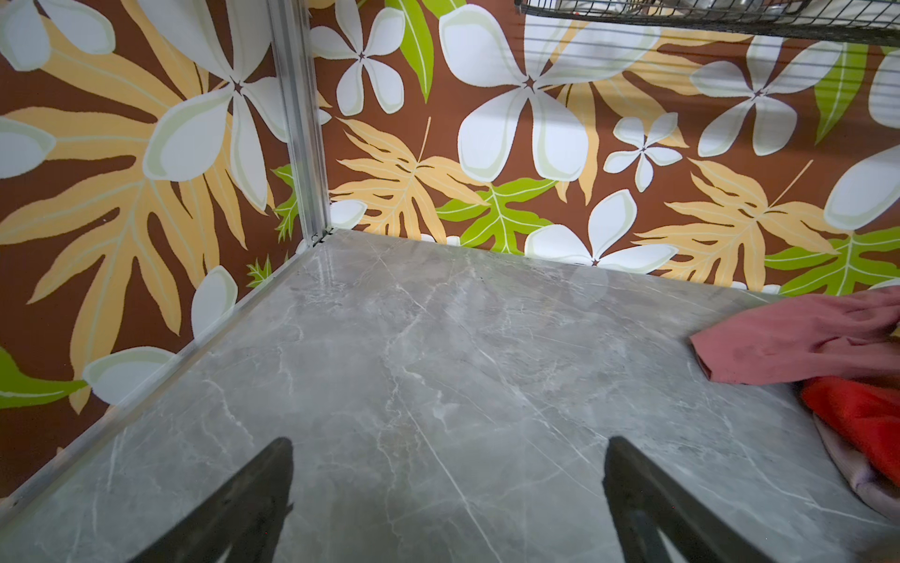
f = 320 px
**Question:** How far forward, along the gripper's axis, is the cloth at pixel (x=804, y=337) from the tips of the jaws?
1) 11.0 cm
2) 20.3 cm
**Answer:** 2

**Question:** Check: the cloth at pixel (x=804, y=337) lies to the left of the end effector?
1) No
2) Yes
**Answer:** 1

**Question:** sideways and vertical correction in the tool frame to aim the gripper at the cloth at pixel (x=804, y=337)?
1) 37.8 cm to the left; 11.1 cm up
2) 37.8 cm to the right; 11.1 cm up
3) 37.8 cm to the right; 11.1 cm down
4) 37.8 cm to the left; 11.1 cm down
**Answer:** 3

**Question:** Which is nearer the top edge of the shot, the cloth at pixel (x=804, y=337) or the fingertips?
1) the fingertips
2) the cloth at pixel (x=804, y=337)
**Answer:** 2

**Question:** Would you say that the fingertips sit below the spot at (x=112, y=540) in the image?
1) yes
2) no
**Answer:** 2

